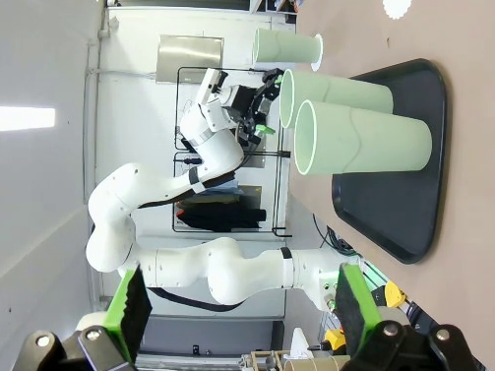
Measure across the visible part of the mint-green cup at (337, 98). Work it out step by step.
Actual span ~ 17.5 cm
Edge pixels: (279, 98), (392, 98)
Apparent span = 392 - 279 = 113 px
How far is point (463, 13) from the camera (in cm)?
31.6
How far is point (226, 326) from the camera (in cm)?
433.7
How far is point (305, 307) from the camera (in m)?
3.503
